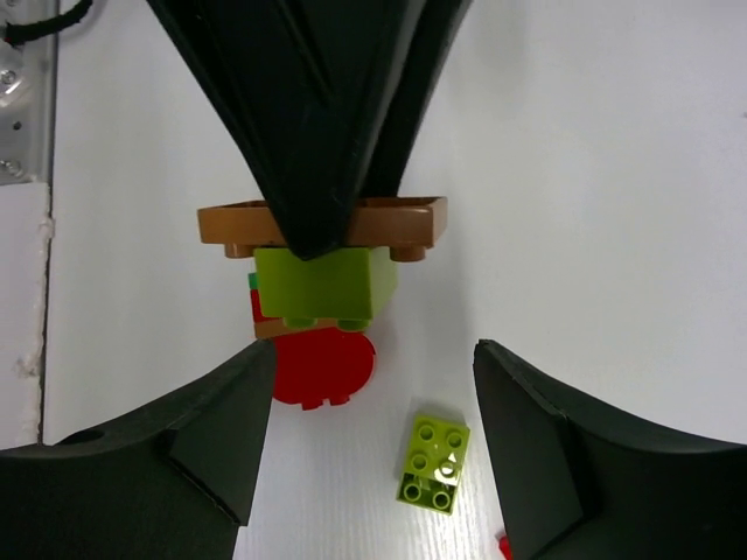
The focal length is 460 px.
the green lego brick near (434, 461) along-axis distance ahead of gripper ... 0.4 in
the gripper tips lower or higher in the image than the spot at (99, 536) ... higher
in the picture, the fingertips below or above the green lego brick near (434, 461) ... above
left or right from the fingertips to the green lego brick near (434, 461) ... right
